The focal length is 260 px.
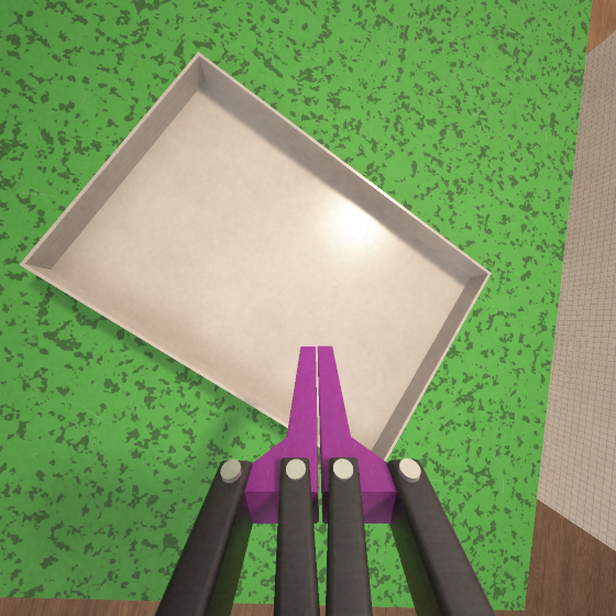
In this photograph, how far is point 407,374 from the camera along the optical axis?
0.709 ft

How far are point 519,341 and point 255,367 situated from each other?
0.240m

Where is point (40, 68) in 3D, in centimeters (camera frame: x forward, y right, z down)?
(18.7, -19.5, -17.4)

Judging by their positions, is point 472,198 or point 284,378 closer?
point 284,378

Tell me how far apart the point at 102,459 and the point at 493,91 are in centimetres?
45.5

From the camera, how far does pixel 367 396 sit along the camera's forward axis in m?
0.210

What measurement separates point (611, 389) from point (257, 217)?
559 millimetres

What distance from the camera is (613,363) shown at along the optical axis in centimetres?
38.6

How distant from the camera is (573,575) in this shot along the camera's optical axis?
37.47 inches

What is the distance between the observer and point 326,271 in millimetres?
209

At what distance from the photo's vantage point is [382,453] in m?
0.195

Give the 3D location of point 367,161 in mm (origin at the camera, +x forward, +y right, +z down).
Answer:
(223, 52, -128)

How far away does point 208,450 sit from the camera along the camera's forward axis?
19.2cm

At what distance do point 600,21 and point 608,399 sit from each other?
1325mm

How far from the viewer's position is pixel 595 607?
96.0 cm

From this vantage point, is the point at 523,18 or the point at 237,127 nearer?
the point at 237,127

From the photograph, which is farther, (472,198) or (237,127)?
(472,198)
